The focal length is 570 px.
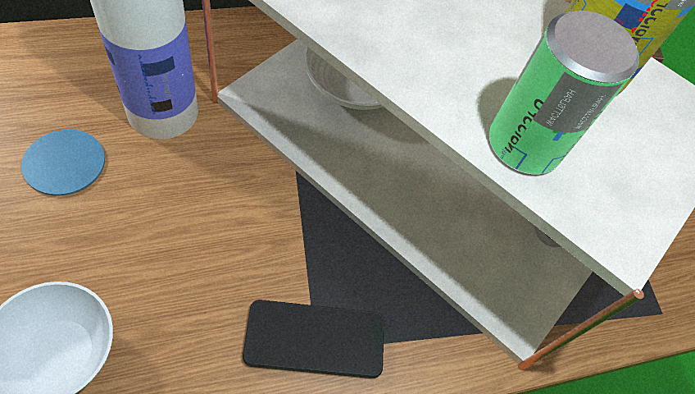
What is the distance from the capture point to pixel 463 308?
0.642 m

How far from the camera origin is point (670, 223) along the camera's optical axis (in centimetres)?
47.4

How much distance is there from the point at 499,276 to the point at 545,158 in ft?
0.812

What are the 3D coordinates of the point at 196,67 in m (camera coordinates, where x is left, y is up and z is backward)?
(0.205, 0.175, -0.780)

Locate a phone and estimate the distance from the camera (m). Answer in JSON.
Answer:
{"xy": [314, 339], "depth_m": 0.607}

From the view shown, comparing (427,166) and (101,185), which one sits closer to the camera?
(101,185)

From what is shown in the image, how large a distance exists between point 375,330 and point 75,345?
1.006 feet

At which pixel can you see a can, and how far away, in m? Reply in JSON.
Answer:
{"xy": [562, 90], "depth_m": 0.393}

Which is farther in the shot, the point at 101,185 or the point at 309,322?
the point at 101,185

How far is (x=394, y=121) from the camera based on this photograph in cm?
76.1

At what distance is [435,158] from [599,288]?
253mm

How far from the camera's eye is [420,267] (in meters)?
0.660

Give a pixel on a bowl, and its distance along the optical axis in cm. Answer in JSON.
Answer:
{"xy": [52, 339], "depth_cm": 57.7}

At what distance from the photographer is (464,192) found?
2.361 feet

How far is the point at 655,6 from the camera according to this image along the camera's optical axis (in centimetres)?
43.5

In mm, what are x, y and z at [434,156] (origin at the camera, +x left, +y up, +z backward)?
(-113, 52, -741)

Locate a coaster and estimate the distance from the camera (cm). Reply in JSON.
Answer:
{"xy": [63, 162], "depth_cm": 67.7}

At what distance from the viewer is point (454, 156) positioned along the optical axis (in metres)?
0.487

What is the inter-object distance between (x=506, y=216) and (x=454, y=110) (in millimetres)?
252

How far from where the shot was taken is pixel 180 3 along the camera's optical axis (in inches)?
22.89

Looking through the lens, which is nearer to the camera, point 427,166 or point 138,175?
point 138,175
